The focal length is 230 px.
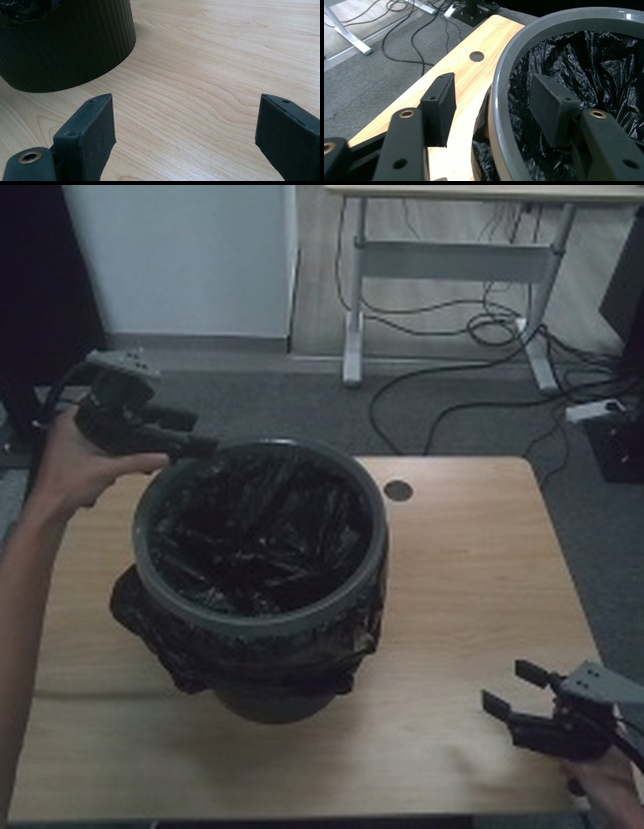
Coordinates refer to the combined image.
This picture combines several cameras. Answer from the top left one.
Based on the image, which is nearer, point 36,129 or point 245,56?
point 36,129

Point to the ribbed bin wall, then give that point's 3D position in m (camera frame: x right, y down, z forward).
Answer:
[61, 39], at (-0.101, -0.052, 0.234)

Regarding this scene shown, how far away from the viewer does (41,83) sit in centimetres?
26.4

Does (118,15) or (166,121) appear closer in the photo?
(166,121)

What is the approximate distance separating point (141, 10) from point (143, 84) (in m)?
0.226

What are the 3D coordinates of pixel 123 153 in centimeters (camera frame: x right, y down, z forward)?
(-3.1, 5.4, 19.0)

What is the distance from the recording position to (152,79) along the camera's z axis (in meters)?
0.263

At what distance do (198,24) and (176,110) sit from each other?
18.6 cm

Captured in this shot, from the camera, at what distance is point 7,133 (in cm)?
23.0

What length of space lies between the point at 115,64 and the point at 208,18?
0.568 feet

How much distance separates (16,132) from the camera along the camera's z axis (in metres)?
0.228

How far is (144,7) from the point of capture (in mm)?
440

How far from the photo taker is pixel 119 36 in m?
0.282

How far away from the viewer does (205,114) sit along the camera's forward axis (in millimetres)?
210

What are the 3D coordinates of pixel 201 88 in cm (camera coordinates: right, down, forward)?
(4.5, -0.2, 23.8)

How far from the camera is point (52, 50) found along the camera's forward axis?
237 mm

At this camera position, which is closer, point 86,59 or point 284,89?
point 284,89

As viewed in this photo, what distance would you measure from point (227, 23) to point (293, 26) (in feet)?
0.295
